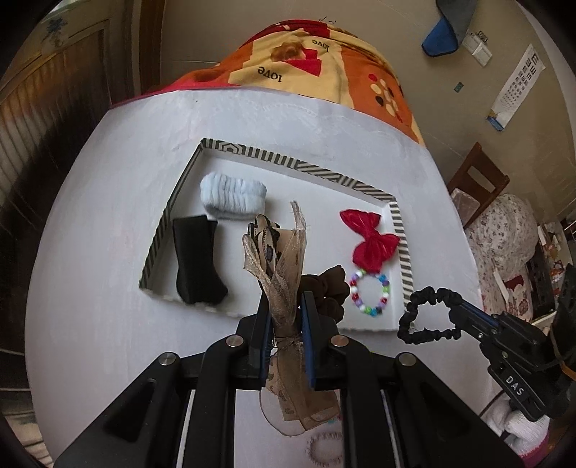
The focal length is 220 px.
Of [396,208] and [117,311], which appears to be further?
[396,208]

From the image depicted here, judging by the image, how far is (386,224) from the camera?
0.35 metres

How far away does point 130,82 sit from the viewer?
15.68 inches

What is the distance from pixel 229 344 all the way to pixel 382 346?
25.8cm

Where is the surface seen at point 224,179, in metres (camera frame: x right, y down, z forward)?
(-0.076, -0.074, 0.251)

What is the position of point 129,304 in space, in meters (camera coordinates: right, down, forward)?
(-0.176, 0.069, 0.191)

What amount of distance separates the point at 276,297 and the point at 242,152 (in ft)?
0.86

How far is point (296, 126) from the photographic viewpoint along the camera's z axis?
13.60 inches

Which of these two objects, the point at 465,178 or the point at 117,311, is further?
the point at 465,178

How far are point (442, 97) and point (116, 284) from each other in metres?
1.07

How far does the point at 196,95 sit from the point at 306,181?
0.25m

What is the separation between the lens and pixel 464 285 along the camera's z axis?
0.37 metres

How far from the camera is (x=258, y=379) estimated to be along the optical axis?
0.211ft

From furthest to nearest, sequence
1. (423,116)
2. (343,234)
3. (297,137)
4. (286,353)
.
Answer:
(423,116)
(297,137)
(343,234)
(286,353)

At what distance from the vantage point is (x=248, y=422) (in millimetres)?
174

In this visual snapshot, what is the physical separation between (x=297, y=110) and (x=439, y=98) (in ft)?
2.25

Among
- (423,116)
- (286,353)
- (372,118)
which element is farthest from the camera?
(423,116)

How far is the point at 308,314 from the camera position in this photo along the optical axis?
0.316ft

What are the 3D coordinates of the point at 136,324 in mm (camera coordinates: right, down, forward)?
(-163, 89, 185)

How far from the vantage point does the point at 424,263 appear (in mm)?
354

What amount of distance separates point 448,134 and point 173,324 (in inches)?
44.40

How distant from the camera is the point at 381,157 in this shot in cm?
40.3

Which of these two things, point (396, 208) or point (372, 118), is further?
point (372, 118)
